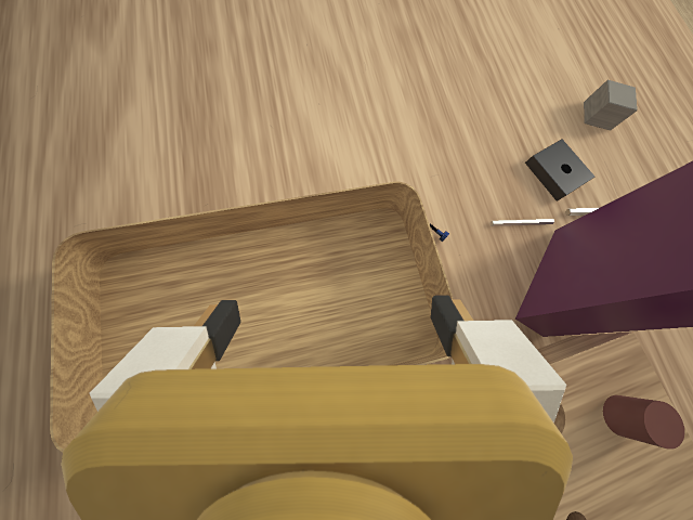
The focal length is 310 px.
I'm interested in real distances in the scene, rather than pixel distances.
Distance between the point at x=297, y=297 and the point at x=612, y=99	45 cm
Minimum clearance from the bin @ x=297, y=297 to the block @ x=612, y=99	30 cm
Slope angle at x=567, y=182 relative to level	0 degrees
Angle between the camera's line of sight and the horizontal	72 degrees
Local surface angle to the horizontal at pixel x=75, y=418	90 degrees
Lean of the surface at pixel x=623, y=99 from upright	90 degrees
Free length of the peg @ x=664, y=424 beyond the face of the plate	3 cm
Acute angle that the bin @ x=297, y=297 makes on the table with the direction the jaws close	12 degrees
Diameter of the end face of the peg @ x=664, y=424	3 cm
